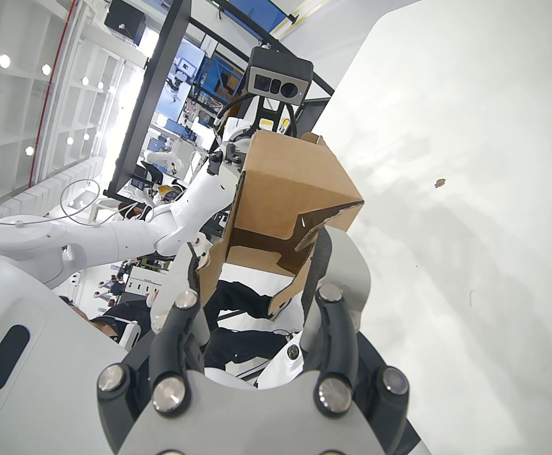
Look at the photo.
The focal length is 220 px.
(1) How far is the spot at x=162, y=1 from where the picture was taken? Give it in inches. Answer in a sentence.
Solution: Seen from the camera, the spot at x=162, y=1 lies at a depth of 97.1 inches.
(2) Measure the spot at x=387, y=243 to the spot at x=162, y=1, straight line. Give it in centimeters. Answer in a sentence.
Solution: In the real scene, the spot at x=387, y=243 and the spot at x=162, y=1 are separated by 379.6 centimeters, point to point.
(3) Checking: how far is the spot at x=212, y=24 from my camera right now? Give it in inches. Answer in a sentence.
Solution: The spot at x=212, y=24 is at a depth of 116.5 inches.
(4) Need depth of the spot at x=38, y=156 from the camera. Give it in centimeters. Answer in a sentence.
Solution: The spot at x=38, y=156 is at a depth of 372.3 centimeters.
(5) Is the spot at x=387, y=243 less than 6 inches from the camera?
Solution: no
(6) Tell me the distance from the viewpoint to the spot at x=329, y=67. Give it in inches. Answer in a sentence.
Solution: The camera sees the spot at x=329, y=67 at a depth of 65.5 inches.
